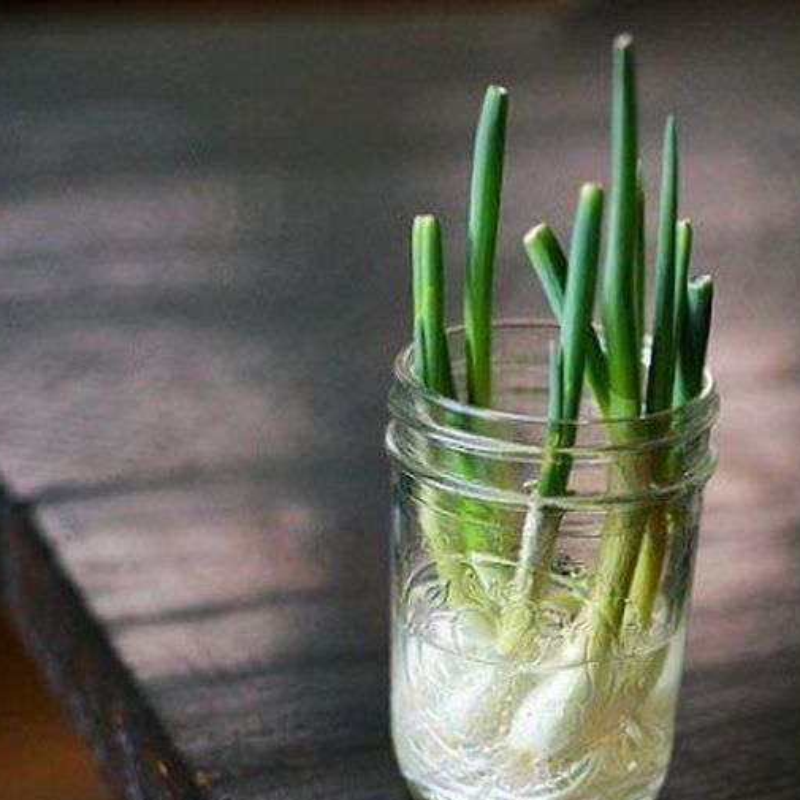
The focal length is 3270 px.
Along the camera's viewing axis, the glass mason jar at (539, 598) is 730mm out.
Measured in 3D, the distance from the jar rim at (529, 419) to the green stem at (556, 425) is 7mm.
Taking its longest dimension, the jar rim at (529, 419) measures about 72mm.
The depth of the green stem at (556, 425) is 720mm.
